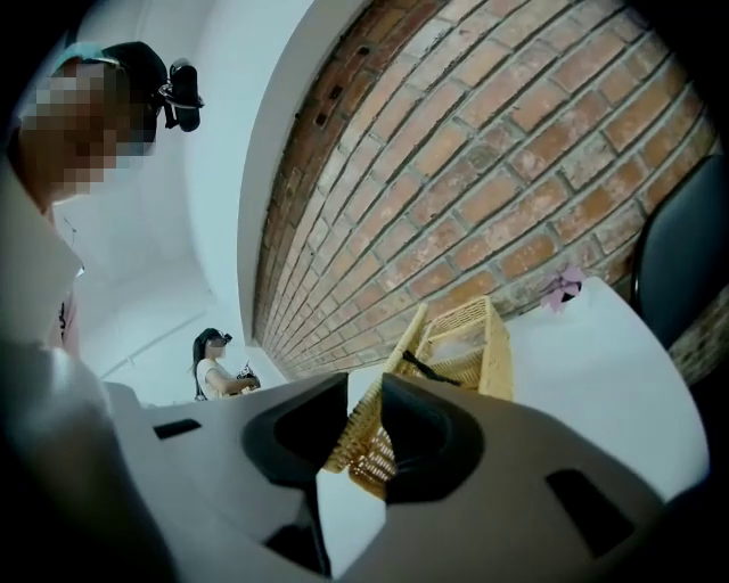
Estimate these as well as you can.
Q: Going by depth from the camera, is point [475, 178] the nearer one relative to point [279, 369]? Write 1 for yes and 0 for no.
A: 1
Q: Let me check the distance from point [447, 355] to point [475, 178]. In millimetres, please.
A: 280
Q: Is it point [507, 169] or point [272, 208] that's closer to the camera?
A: point [507, 169]
